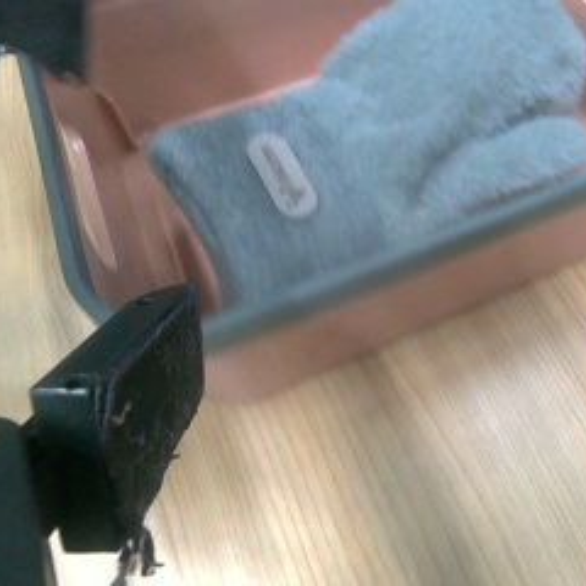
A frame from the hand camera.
Operator: I'm curious how wide the label located at <289, 189> is. Report lengths in centimetres.
Robot: 1.5 centimetres
